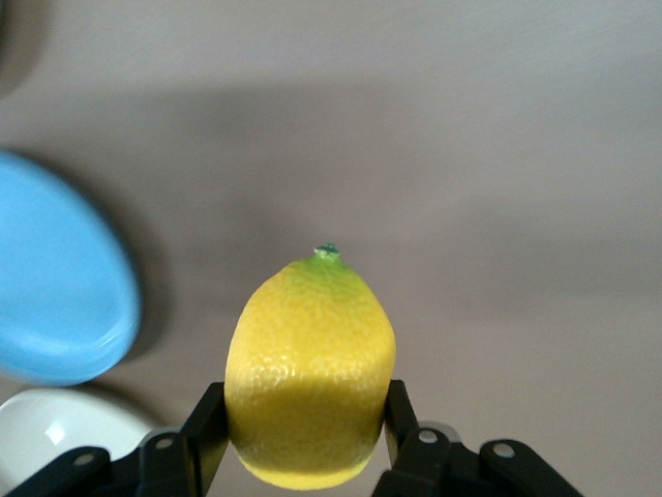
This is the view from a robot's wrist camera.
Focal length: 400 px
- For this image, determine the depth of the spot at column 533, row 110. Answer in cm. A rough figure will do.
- 22 cm
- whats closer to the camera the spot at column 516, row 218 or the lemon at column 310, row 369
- The lemon at column 310, row 369
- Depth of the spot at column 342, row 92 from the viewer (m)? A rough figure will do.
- 0.23 m
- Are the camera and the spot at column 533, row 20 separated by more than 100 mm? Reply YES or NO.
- YES
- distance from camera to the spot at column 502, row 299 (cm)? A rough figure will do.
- 27 cm
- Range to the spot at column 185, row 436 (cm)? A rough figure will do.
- 12 cm
